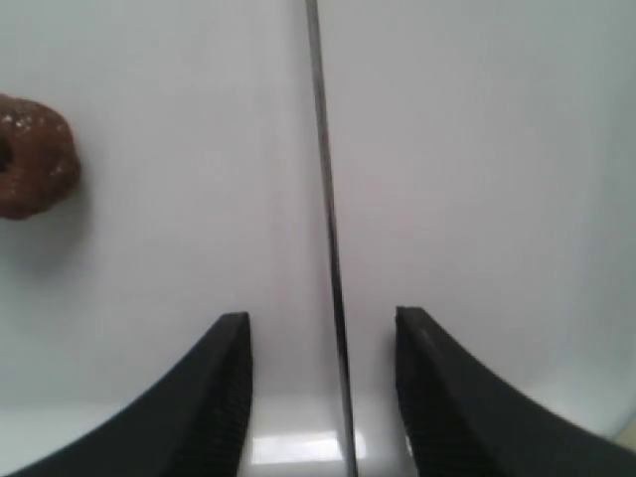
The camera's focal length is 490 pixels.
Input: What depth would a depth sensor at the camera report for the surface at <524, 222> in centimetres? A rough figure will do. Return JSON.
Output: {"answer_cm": 12}
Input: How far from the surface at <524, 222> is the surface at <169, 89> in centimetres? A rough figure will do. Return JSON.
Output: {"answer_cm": 9}
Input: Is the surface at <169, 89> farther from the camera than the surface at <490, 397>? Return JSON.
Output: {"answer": true}
